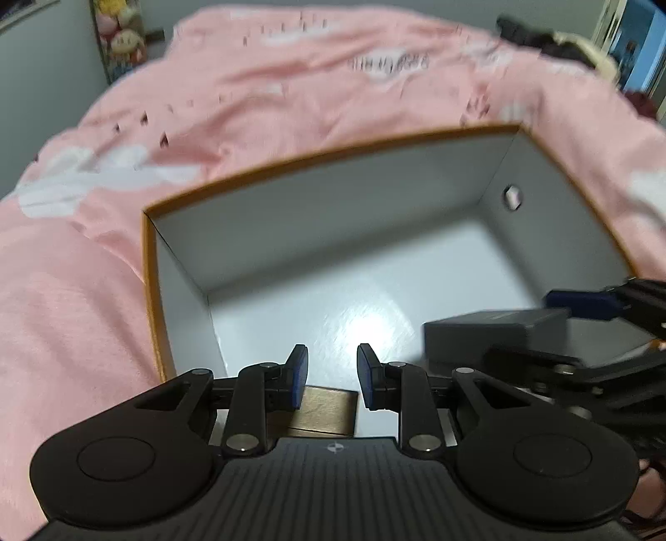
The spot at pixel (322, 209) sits 21.2 cm from the camera.
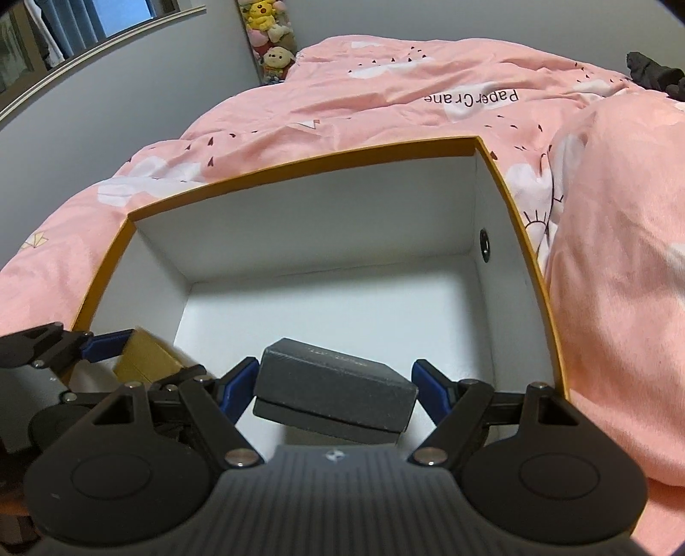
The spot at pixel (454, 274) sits 25.6 cm from the camera.
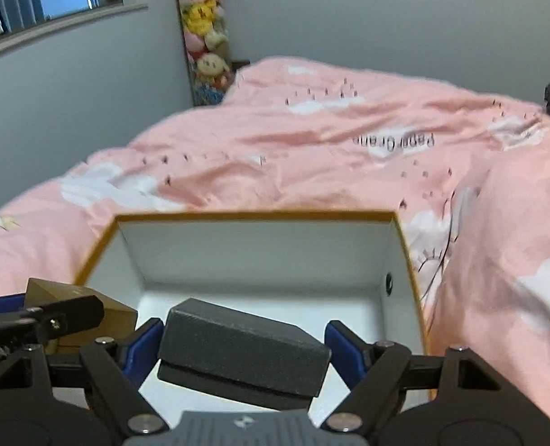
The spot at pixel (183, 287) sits 39.7 cm from the camera.
